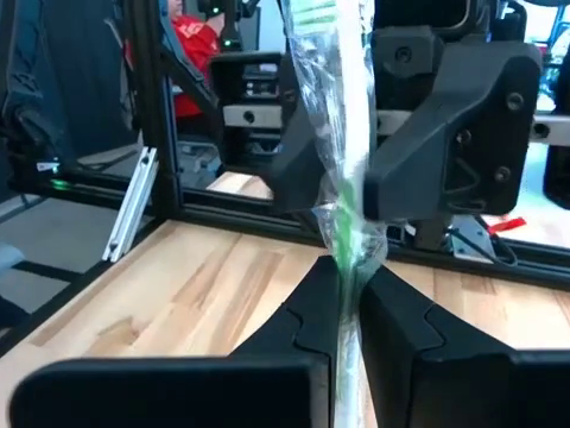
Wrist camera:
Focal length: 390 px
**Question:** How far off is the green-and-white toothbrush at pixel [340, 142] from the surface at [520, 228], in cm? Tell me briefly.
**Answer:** About 53.3 cm, straight-line.

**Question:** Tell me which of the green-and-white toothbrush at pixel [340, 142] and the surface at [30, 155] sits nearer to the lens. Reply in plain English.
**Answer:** The green-and-white toothbrush at pixel [340, 142], by the look of it.

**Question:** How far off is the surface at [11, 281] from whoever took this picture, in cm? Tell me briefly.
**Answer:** Estimated at 46.0 cm.

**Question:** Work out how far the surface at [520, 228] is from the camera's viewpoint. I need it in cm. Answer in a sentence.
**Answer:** The surface at [520, 228] sits about 52.1 cm away.

